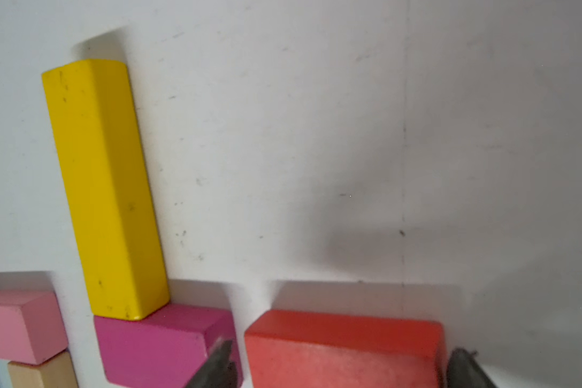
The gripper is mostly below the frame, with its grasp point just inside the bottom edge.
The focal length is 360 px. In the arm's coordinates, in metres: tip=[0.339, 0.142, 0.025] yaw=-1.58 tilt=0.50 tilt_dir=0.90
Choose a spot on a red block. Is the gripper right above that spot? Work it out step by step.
Red block: pixel (347, 377)
Going straight down, the gripper lands at: (353, 363)
Gap right in the picture ≈ -0.002 m
Gap up in the picture ≈ -0.005 m
Picture right, in the arm's axes = (cos(yaw), sin(yaw)) = (cos(-1.58), sin(-1.58)) = (-0.009, -1.000)
Picture up, in the arm's axes = (-sin(yaw), cos(yaw)) = (1.000, -0.009)
Move = gap right × picture right + gap up × picture up = -0.002 × (-0.009, -1.000) + (-0.005) × (1.000, -0.009) = (-0.005, 0.002) m
Goal = tip + move = (0.339, 0.142) + (-0.005, 0.002) = (0.334, 0.144) m
Distance to move = √((-0.005)² + 0.002²) = 0.005 m
Lined up (within 0.02 m)? 0.005 < 0.02, so yes
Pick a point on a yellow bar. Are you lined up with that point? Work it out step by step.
Yellow bar: pixel (105, 190)
Going straight down, the gripper lands at: (353, 363)
Gap right in the picture ≈ -0.096 m
Gap up in the picture ≈ 0.035 m
Picture right, in the arm's axes = (cos(yaw), sin(yaw)) = (cos(-1.58), sin(-1.58)) = (-0.009, -1.000)
Picture up, in the arm's axes = (-sin(yaw), cos(yaw)) = (1.000, -0.009)
Move = gap right × picture right + gap up × picture up = -0.096 × (-0.009, -1.000) + 0.035 × (1.000, -0.009) = (0.036, 0.096) m
Goal = tip + move = (0.339, 0.142) + (0.036, 0.096) = (0.375, 0.238) m
Distance to move = √(0.036² + 0.096²) = 0.103 m
Lined up (within 0.02 m)? 0.103 ≥ 0.02, so no
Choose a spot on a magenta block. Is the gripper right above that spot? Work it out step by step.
Magenta block: pixel (154, 356)
Going straight down, the gripper lands at: (353, 363)
Gap right in the picture ≈ -0.080 m
Gap up in the picture ≈ -0.024 m
Picture right, in the arm's axes = (cos(yaw), sin(yaw)) = (cos(-1.58), sin(-1.58)) = (-0.009, -1.000)
Picture up, in the arm's axes = (-sin(yaw), cos(yaw)) = (1.000, -0.009)
Move = gap right × picture right + gap up × picture up = -0.080 × (-0.009, -1.000) + (-0.024) × (1.000, -0.009) = (-0.023, 0.080) m
Goal = tip + move = (0.339, 0.142) + (-0.023, 0.080) = (0.316, 0.222) m
Distance to move = √((-0.023)² + 0.080²) = 0.083 m
Lined up (within 0.02 m)? 0.083 ≥ 0.02, so no
